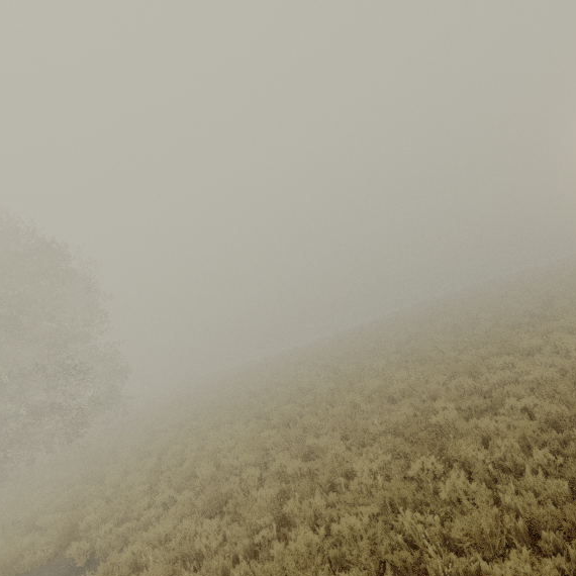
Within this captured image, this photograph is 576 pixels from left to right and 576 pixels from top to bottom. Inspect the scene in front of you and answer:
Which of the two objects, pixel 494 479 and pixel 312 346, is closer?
pixel 494 479

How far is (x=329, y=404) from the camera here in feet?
45.4

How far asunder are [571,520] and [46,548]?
12.2m

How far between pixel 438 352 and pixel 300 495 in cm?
1175

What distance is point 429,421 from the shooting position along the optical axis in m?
7.97

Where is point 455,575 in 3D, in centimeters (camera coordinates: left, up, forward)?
(-219, -379, 424)

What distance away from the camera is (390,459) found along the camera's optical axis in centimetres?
733

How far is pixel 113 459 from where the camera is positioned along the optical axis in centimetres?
1556

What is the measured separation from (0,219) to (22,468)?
1613cm

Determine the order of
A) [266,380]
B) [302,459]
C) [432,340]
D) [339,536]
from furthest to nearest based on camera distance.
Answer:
[266,380]
[432,340]
[302,459]
[339,536]

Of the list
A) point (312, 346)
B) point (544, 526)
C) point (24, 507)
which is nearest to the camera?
point (544, 526)

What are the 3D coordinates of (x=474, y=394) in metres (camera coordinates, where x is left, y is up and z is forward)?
(-5.32, -3.08, 9.31)

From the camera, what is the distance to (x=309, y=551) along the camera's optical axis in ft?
17.0

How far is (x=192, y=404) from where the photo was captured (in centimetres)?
2523

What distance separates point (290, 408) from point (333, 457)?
22.6ft

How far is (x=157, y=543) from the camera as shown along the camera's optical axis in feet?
22.7

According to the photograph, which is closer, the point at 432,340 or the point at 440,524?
the point at 440,524

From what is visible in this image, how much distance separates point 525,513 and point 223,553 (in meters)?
5.16

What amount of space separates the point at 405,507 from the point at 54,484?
17.8 meters

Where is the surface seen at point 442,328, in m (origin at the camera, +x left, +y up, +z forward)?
(-10.68, -2.93, 22.65)

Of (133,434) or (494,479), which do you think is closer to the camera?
(494,479)

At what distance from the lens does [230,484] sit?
826 cm

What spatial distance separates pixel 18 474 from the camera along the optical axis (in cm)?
1859
